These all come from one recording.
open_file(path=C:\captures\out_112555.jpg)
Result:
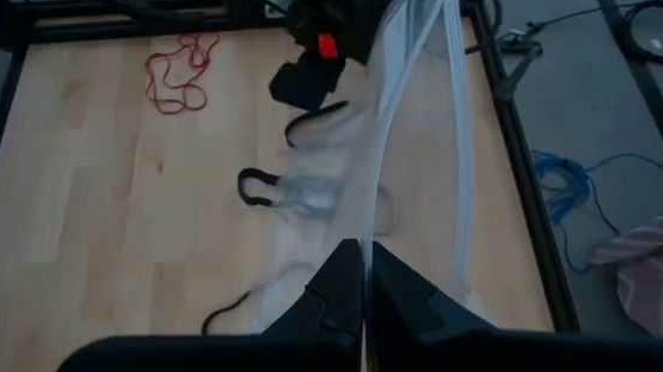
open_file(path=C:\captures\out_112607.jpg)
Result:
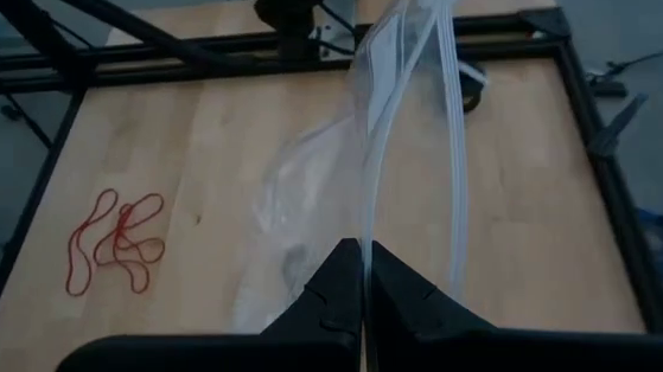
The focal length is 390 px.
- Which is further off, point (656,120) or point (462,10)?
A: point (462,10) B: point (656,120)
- B
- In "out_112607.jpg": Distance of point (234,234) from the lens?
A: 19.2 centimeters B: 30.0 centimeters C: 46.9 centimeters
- C
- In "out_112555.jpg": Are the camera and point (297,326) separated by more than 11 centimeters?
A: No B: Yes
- A
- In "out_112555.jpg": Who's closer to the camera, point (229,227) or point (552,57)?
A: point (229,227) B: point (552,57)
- A
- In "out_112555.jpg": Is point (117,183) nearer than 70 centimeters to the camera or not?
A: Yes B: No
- A
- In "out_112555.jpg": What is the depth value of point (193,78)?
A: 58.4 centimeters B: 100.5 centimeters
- A
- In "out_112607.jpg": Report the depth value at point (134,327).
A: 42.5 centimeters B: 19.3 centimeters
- A
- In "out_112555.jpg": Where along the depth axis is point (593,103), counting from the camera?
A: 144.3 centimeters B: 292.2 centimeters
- A
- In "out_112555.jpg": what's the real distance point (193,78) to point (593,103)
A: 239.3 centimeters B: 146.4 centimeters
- B
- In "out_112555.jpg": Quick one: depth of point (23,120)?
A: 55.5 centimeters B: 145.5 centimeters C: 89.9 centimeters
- A
